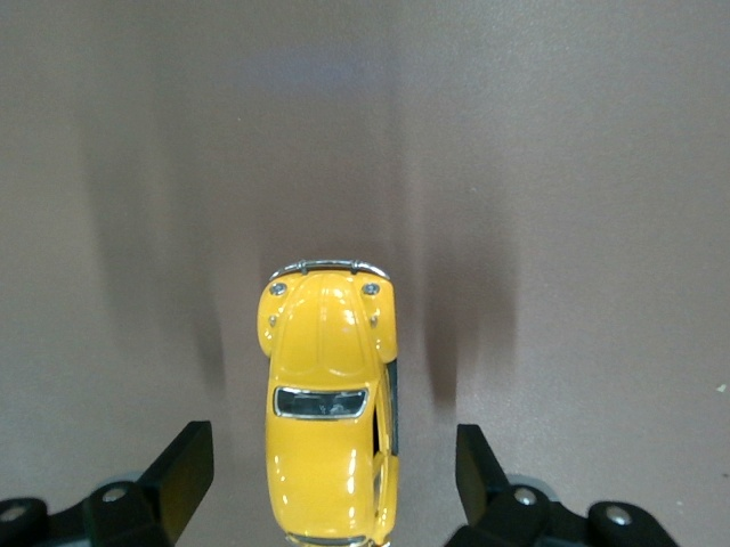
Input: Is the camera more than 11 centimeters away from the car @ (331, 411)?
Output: yes
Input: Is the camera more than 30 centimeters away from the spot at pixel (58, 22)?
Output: no
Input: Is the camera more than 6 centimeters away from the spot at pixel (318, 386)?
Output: yes
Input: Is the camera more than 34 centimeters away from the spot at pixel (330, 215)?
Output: no
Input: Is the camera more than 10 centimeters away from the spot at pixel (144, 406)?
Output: yes
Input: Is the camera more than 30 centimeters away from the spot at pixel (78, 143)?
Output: no
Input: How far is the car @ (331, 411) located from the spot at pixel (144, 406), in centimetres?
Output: It comes to 9 centimeters.
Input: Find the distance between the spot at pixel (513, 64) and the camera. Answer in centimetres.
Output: The spot at pixel (513, 64) sits about 14 centimeters away.
